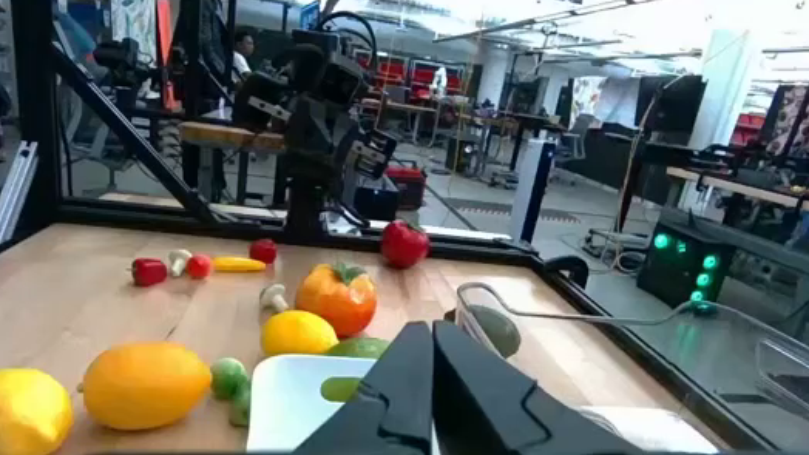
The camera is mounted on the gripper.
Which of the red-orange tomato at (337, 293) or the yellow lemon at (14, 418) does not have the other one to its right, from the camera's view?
the red-orange tomato
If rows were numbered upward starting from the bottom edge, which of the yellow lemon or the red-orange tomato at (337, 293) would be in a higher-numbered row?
the red-orange tomato
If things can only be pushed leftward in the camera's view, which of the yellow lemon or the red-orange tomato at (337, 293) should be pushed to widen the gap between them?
the yellow lemon
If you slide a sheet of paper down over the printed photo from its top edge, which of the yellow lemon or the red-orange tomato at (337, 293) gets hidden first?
the red-orange tomato
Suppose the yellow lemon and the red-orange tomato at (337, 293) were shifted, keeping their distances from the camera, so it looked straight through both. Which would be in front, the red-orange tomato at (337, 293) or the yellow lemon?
the yellow lemon
